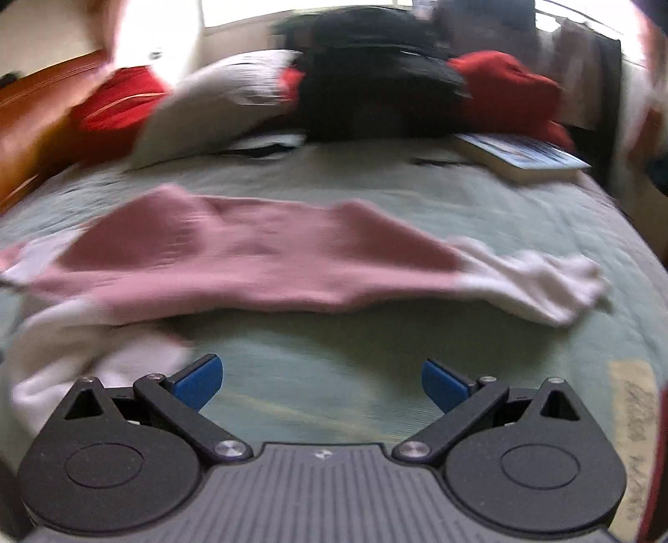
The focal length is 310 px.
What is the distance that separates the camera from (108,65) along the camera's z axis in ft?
3.557

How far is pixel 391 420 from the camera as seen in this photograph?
0.583 feet

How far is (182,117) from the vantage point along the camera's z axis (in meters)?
0.623

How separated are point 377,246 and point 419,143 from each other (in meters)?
0.402

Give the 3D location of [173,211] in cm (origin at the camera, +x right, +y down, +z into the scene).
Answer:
(-16.5, -8.2, 30.8)

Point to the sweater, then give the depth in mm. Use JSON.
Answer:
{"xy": [250, 259], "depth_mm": 282}

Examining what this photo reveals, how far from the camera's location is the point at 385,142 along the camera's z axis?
0.553 metres

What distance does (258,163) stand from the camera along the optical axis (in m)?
0.526

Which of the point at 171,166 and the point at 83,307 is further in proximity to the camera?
the point at 171,166

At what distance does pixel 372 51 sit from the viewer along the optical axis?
454mm

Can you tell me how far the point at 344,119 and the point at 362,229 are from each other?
0.349 metres

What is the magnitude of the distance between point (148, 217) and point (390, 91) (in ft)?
1.427

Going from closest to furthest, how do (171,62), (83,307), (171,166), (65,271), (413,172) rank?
(83,307), (65,271), (413,172), (171,166), (171,62)

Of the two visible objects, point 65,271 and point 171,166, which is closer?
point 65,271

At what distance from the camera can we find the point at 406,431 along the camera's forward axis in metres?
0.171

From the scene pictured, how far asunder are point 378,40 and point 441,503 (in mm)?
677

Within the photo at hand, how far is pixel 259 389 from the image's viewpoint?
19.8 cm

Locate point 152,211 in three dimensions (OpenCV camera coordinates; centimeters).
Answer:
(-18.6, -8.2, 29.4)
